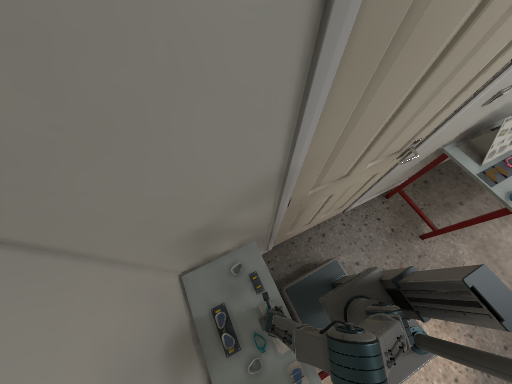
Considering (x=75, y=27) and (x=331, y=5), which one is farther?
(x=331, y=5)

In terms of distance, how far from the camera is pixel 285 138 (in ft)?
1.410

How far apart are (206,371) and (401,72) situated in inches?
49.19

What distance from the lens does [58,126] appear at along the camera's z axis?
0.215 m

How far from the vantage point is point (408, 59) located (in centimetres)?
40.3

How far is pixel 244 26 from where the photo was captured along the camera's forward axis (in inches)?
8.47

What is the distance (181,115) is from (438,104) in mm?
886

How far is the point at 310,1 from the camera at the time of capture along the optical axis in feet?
0.735

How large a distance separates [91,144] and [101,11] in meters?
0.149

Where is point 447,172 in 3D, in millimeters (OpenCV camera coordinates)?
(2083, -212, 2113)

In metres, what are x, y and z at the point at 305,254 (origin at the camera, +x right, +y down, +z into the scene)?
(0.444, 0.561, 1.744)

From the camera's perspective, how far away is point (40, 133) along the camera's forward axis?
213mm

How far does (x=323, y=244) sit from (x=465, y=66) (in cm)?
149.3

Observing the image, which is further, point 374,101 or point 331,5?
point 374,101

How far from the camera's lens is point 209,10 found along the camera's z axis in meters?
0.190

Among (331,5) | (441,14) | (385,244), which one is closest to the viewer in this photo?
(331,5)

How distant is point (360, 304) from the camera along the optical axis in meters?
0.739

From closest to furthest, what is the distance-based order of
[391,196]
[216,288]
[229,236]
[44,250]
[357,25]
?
[357,25], [44,250], [229,236], [216,288], [391,196]

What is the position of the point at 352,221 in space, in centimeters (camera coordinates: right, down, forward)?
(93.2, 28.5, 187.7)

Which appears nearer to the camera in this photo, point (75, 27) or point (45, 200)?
point (75, 27)

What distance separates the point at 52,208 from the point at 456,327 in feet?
7.987

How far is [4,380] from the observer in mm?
253

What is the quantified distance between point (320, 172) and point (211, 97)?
1.884 feet
